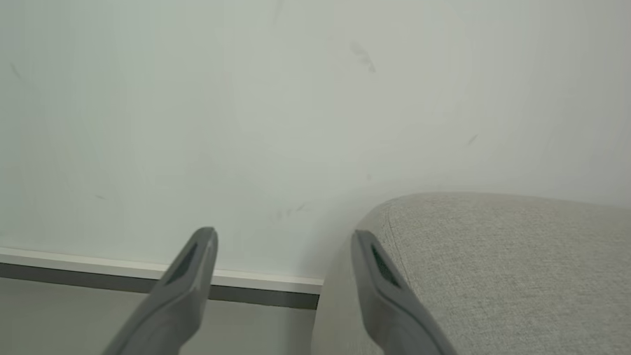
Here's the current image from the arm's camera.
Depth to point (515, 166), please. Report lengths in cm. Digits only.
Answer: 49.1
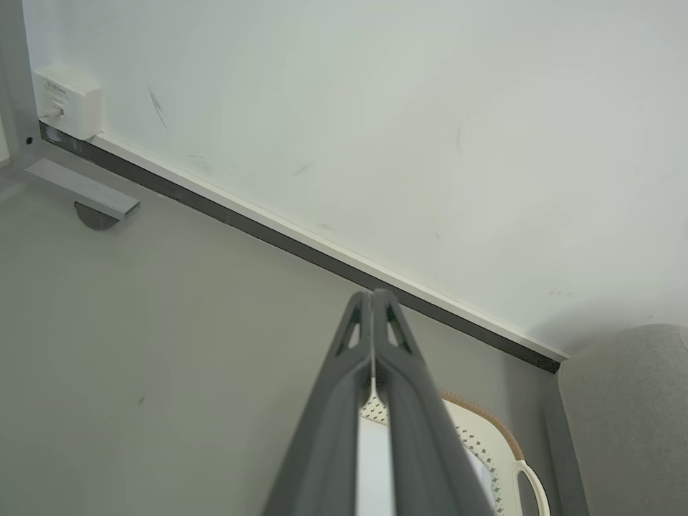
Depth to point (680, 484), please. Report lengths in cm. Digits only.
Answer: 38.7
